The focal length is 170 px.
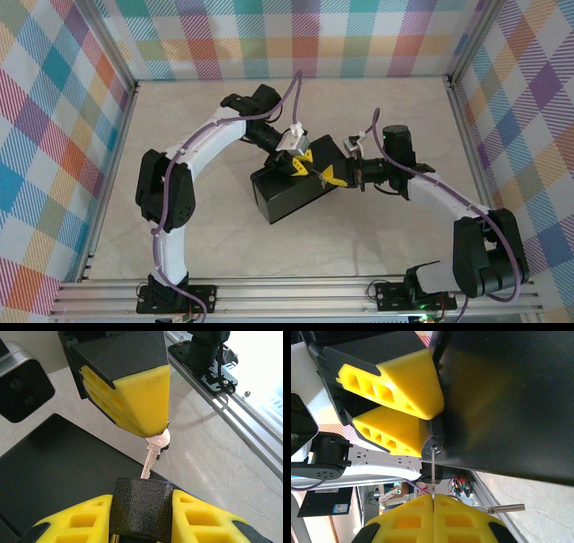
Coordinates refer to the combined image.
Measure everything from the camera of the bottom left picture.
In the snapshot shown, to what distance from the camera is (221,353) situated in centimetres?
36.1

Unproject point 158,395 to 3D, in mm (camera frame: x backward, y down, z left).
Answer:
(-98, -24, -11)

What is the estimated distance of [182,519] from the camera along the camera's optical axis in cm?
6.4

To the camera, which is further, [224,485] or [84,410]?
[84,410]

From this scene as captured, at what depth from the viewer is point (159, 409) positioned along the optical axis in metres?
0.101

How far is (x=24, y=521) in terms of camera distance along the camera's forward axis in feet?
0.313

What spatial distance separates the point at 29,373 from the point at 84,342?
47mm

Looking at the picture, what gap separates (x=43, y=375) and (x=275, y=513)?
0.331m

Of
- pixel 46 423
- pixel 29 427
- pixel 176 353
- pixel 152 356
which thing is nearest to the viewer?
pixel 152 356

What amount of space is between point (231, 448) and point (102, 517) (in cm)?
30.0

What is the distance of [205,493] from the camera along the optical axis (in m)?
0.268

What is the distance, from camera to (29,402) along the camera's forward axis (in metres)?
0.128

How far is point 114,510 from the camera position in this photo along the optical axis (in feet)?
0.260

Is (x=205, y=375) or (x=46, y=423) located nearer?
(x=46, y=423)

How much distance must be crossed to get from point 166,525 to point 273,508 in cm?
26.2

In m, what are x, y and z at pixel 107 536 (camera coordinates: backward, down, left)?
(-0.065, 0.037, 0.012)

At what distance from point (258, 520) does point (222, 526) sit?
248 millimetres

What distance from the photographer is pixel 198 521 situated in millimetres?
72

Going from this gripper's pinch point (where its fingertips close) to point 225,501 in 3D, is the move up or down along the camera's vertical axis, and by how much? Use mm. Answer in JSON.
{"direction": "down", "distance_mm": 61}

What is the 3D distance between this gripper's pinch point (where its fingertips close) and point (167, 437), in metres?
0.042

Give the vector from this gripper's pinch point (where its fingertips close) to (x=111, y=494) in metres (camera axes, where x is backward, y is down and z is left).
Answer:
(-0.010, -0.002, 0.017)

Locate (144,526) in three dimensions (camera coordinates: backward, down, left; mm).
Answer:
(-75, 38, -3)

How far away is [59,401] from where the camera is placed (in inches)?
15.37

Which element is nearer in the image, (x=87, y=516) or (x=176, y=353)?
(x=87, y=516)

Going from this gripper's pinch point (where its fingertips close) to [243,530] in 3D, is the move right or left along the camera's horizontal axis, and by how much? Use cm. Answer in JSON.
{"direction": "right", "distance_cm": 3.4}

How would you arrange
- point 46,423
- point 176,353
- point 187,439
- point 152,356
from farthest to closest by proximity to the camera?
point 176,353 > point 187,439 > point 46,423 > point 152,356

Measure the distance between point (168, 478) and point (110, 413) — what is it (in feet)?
0.627
